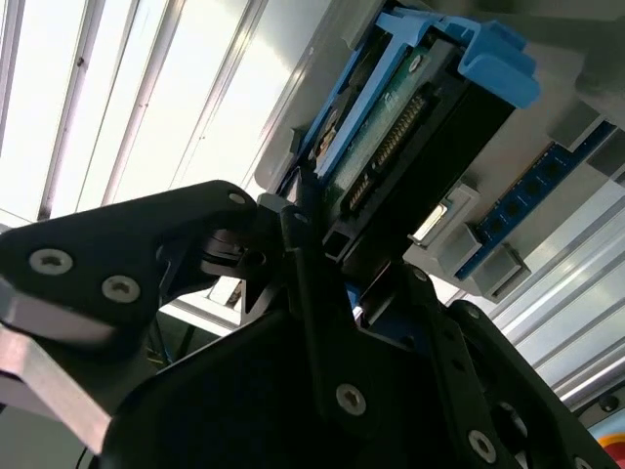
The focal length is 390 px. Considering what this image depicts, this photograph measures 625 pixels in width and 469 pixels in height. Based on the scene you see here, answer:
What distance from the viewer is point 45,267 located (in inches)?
2.52

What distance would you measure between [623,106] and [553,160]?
0.503 ft

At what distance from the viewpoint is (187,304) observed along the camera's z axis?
340mm

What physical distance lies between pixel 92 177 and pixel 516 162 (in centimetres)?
29.4

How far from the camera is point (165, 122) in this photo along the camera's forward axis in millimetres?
255

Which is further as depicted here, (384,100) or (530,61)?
(384,100)

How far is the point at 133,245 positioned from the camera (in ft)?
0.25

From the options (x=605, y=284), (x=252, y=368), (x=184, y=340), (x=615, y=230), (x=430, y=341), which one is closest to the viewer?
(x=252, y=368)

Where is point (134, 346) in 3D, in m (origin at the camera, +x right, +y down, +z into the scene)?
(-0.030, 0.020, 0.066)

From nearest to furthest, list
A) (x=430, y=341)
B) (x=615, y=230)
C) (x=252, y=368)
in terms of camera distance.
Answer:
(x=252, y=368), (x=430, y=341), (x=615, y=230)

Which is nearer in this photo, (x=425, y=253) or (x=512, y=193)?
(x=512, y=193)

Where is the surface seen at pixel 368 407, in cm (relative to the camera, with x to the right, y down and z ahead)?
(1.0, 3.0, 6.5)

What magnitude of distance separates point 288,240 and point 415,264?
8.35 inches

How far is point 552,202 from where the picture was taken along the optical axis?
0.872ft

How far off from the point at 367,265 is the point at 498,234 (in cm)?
17.2

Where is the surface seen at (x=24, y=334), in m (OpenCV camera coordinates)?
(-0.046, 0.016, 0.062)

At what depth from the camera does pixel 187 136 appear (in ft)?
0.85

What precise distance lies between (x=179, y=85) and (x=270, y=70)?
0.06m

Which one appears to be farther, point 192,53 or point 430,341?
point 192,53

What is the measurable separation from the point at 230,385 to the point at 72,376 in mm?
24

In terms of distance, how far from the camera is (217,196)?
10.4cm

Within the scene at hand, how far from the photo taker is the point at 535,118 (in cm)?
23.7

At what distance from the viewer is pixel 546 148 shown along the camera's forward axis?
0.808 ft
